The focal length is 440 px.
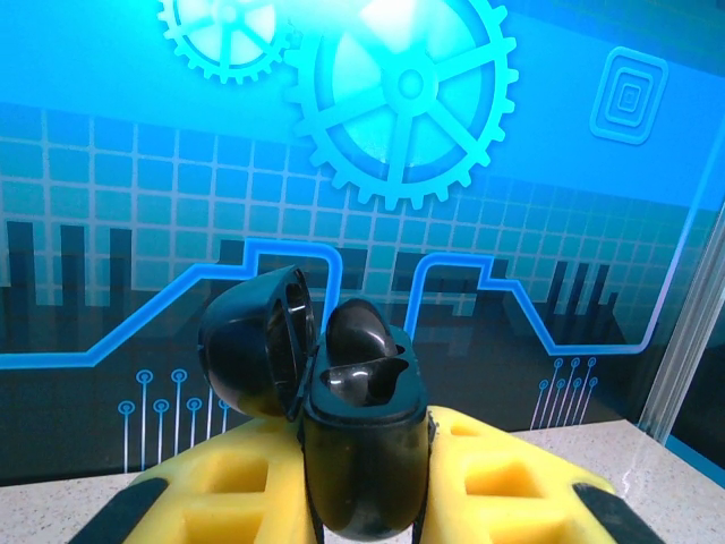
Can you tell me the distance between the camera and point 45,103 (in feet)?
1.308

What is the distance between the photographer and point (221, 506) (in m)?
0.060

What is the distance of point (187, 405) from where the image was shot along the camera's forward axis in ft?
1.737

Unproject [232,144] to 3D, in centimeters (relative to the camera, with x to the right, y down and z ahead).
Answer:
(-13.6, -13.3, 46.1)

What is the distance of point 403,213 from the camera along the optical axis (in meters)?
0.551

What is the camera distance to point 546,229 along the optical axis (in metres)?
0.631

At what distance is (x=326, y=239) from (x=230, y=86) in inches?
7.62

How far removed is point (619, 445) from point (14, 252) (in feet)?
2.927

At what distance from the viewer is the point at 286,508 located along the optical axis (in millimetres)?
61

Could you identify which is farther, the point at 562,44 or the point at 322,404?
the point at 562,44

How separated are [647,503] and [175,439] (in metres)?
0.645

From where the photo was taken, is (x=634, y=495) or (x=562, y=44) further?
(x=634, y=495)

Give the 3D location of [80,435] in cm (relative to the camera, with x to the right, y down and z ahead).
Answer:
(-32.1, 18.7, 49.8)

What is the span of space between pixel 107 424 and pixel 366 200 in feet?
1.307

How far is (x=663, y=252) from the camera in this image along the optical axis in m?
0.723

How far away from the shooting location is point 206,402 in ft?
1.760

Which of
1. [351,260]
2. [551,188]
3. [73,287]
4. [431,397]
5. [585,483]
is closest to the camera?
[585,483]

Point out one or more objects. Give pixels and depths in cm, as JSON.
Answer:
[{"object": "lid", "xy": [258, 340], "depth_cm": 6.6}, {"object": "gear-patterned blue backdrop", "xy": [397, 102], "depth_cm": 50.6}, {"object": "black charging case", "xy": [363, 453], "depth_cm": 6.4}]
